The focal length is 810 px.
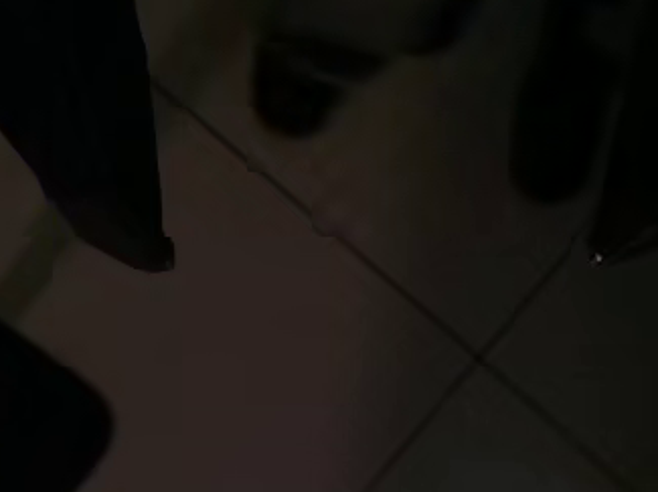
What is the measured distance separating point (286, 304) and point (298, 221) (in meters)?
0.070

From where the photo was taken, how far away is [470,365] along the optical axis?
697 millimetres

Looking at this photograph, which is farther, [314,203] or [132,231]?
[314,203]

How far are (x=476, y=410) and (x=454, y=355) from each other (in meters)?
0.054

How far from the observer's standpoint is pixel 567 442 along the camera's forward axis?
71.0 cm

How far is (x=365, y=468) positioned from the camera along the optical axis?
694 millimetres

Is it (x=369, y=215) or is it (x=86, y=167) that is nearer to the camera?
(x=86, y=167)

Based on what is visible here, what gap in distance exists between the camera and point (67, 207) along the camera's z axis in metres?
0.092

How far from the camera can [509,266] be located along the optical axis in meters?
0.695

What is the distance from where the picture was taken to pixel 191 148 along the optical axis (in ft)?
2.169

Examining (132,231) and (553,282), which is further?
(553,282)

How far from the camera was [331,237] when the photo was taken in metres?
0.676

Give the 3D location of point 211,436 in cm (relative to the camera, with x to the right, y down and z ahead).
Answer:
(-10.2, 16.5, 67.8)

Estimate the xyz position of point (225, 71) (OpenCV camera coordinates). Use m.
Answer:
(-0.083, -0.137, 0.661)

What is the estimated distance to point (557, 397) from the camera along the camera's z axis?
70.7 centimetres

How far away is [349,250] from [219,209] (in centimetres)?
11.3

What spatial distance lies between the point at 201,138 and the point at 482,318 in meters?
0.282

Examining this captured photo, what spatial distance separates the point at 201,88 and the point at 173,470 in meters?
0.323

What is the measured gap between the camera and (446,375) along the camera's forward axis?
0.695 metres

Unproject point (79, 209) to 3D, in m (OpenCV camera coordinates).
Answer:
(-0.028, -0.004, 0.090)

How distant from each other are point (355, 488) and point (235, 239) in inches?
9.61
